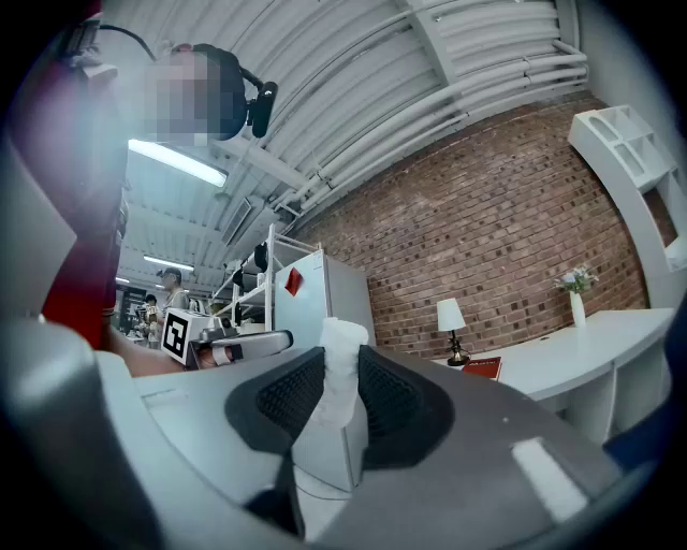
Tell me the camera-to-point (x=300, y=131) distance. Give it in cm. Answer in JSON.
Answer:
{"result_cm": 133}
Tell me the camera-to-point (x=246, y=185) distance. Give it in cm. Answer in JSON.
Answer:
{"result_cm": 190}
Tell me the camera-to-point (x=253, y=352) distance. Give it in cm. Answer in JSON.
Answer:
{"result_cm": 17}
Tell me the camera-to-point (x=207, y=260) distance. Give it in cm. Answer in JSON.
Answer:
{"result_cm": 346}
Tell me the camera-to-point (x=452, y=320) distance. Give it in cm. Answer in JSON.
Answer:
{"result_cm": 78}
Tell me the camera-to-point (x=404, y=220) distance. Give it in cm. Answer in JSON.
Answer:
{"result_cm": 129}
